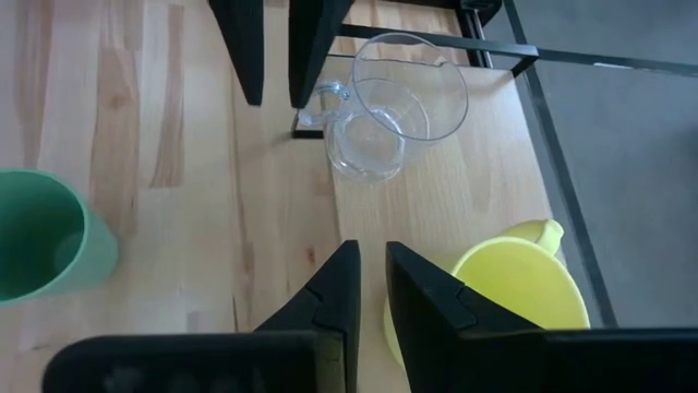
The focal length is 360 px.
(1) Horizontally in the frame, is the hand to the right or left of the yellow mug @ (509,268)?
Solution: Left
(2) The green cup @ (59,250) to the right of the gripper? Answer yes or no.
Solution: No
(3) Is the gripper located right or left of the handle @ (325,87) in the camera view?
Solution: Right
